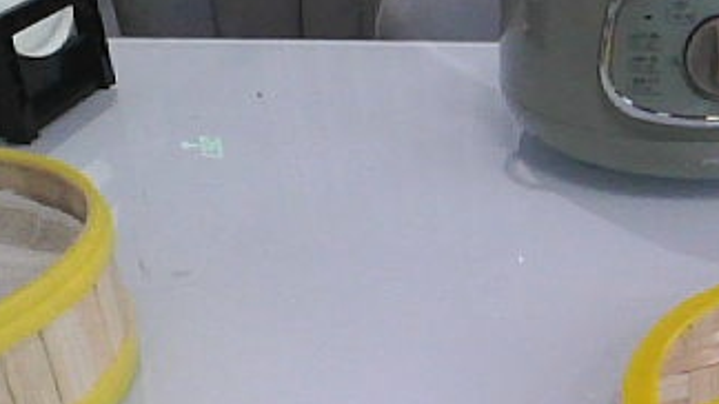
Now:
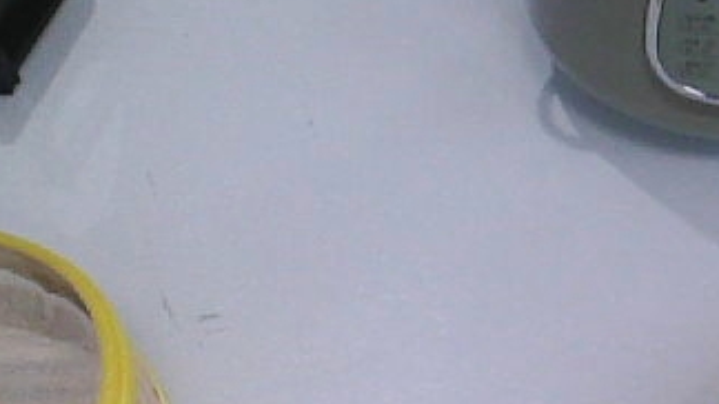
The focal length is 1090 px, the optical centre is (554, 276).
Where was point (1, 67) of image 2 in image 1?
[25, 120]
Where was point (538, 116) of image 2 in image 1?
[504, 171]
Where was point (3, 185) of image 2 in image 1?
hidden
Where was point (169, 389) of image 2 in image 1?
[135, 317]
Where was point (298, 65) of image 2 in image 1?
[292, 137]
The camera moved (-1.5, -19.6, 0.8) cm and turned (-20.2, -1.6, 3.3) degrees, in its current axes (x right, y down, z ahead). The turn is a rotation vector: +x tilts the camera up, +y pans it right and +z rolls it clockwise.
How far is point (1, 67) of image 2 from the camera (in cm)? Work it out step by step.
In image 1: (25, 120)
Lens distortion: small
Corrected for the turn = (25, 120) rotated by (20.2, 1.6, -3.3) degrees = (-18, -271)
Parallax in y = -271 − 67 = -338 px
Pixels from centre = -271 − 276 = -547 px
Depth = (focal length × move down − pixels from centre × move ahead) / parallax = (1090 × (-19.6) − (-547) × 0.8) / (-338) = (-21364 − (-437.6)) / (-338) = -20926.4 / (-338) = 61.9 cm
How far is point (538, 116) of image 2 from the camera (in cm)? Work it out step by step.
In image 1: (504, 171)
Lens distortion: small
Corrected for the turn = (504, 171) rotated by (20.2, 1.6, -3.3) degrees = (513, -245)
Parallax in y = -245 − 116 = -361 px
Pixels from centre = -245 − 276 = -521 px
Depth = (focal length × move down − pixels from centre × move ahead) / parallax = (1090 × (-19.6) − (-521) × 0.8) / (-361) = (-21364 − (-416.8)) / (-361) = -20947.2 / (-361) = 58.0 cm
